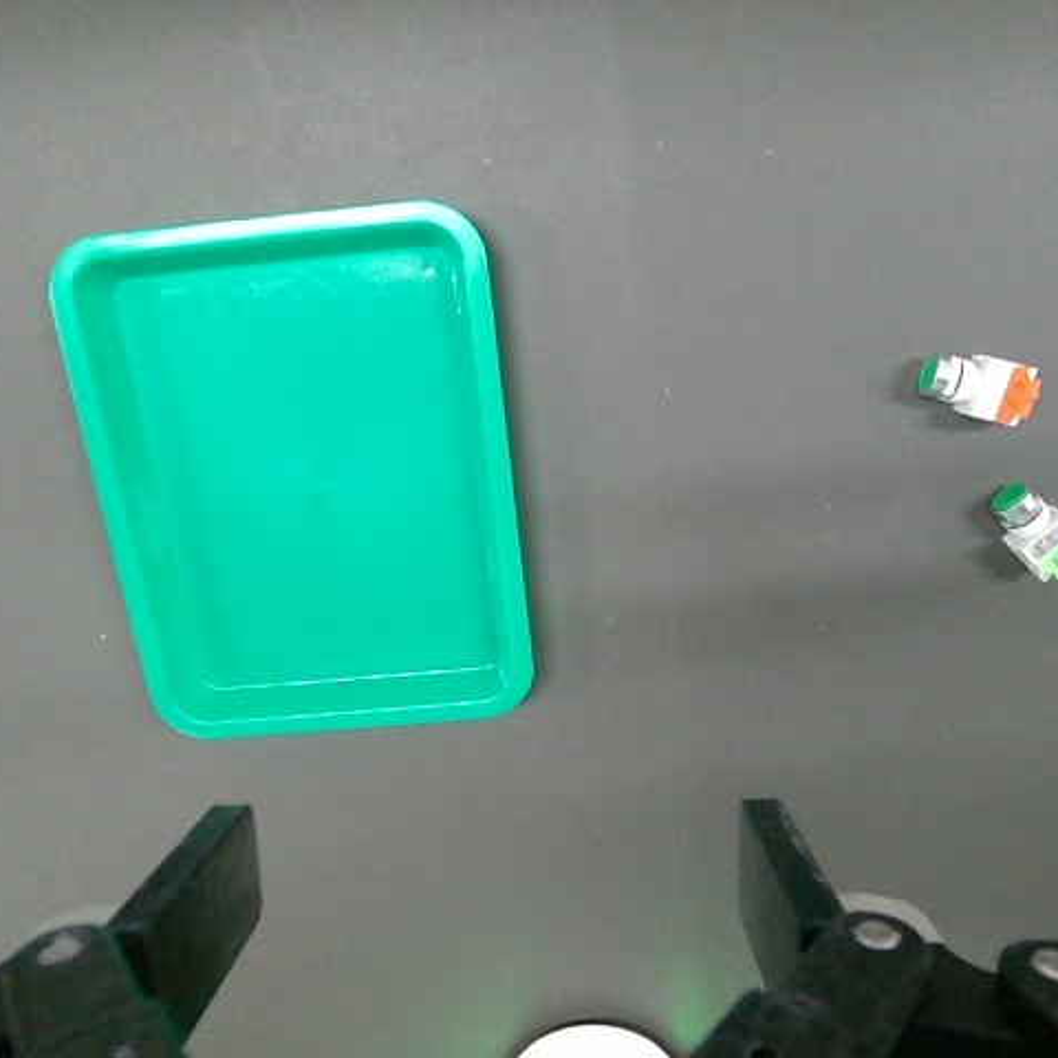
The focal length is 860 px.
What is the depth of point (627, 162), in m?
0.506
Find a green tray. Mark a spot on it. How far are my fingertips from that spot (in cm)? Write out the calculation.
Where the fingertips would meet: pixel (501, 861), depth ≈ 16.4 cm
Green tray: pixel (287, 375), depth ≈ 54.5 cm
Forward = object depth − fingertip depth = 54.5 − 16.4 = 38.1 cm
Right of the fingertips ≈ -16.1 cm
Down from the fingertips ≈ -16.6 cm
Total distance = √(forward² + right² + down²) = √(38.1² + (-16.1)² + (-16.6)²) = 44.6 cm
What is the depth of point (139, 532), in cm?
55.6
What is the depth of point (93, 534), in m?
0.577
